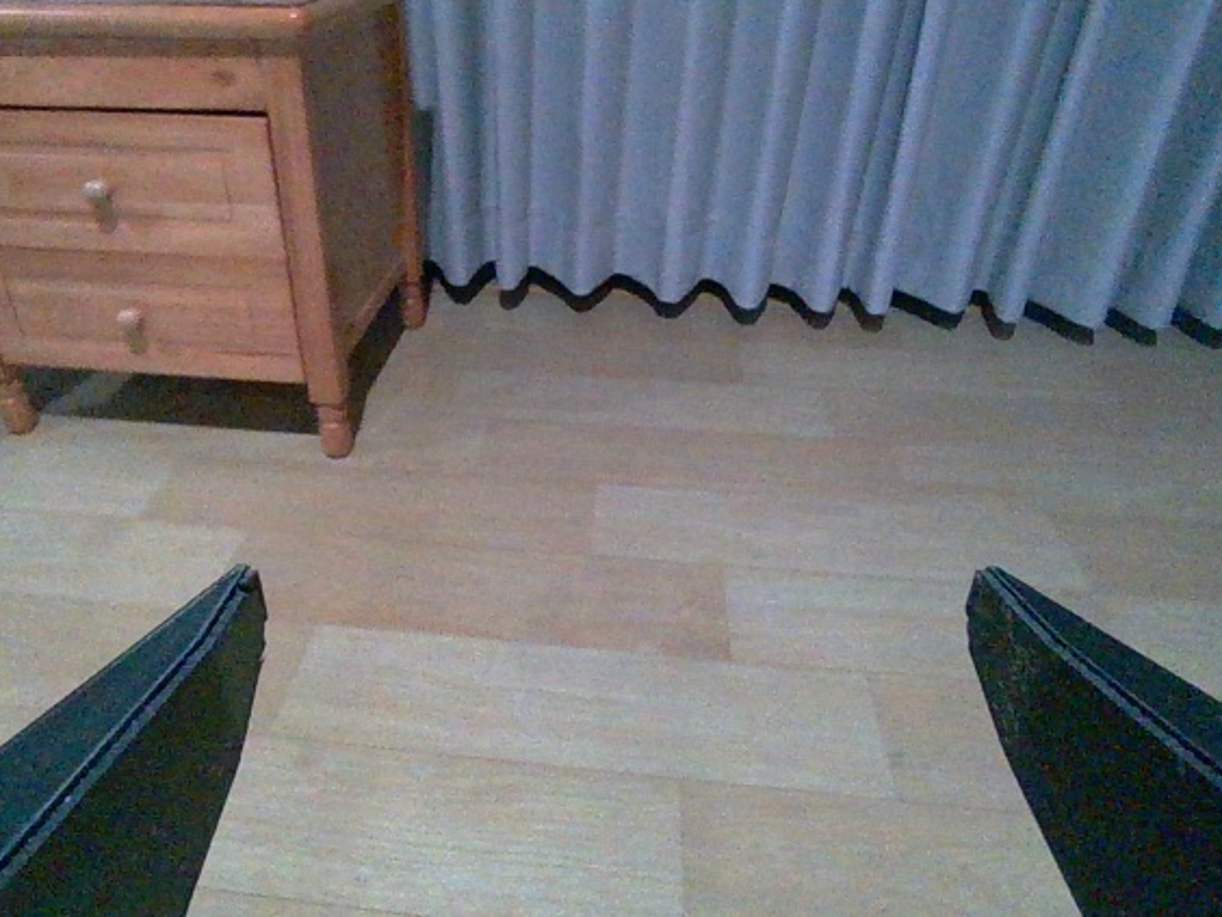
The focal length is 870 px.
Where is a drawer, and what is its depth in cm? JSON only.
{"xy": [98, 181], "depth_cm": 84.8}
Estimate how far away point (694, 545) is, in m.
0.932
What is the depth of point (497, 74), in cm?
115.4
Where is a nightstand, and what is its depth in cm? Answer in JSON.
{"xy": [161, 163], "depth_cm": 83.3}
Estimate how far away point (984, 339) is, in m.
1.313
